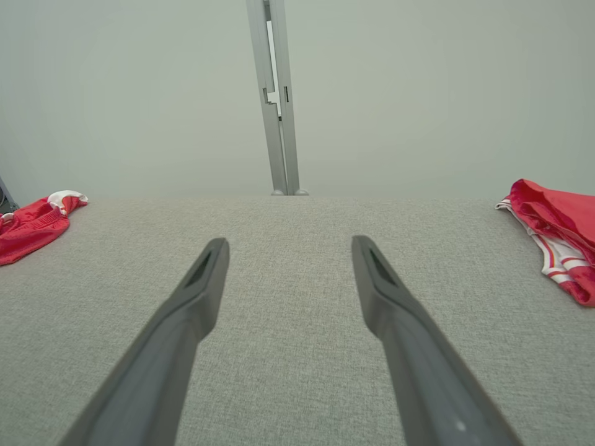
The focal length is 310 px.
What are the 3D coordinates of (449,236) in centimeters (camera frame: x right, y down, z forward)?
(17.0, 1.5, 35.1)

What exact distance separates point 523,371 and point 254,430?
0.18m

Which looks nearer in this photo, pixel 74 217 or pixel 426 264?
pixel 426 264

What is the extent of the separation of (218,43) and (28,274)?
0.60m

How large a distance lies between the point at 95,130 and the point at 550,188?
47.15 inches

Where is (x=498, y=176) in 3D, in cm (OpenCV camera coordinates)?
(46.6, -10.9, 73.2)

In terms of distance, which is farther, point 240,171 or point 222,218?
point 240,171

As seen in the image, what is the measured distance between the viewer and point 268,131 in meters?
0.77

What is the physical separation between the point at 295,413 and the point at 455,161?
0.70m

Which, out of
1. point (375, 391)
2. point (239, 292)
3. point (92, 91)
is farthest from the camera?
point (92, 91)

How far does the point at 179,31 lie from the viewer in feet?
2.26

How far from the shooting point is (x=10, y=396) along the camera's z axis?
221mm

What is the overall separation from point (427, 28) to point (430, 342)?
71.8 cm

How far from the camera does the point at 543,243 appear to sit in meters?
0.32

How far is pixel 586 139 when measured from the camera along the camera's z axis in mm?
660

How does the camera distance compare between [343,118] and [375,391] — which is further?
[343,118]

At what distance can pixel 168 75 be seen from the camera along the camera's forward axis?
0.74 metres

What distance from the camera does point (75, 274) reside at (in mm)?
342

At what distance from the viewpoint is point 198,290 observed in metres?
0.08

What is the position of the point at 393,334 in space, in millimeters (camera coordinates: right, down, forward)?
(23, 27, 76)

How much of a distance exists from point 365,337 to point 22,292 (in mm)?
379

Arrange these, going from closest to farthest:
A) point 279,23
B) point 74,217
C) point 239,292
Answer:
point 239,292, point 74,217, point 279,23

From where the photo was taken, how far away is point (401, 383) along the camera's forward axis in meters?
0.07
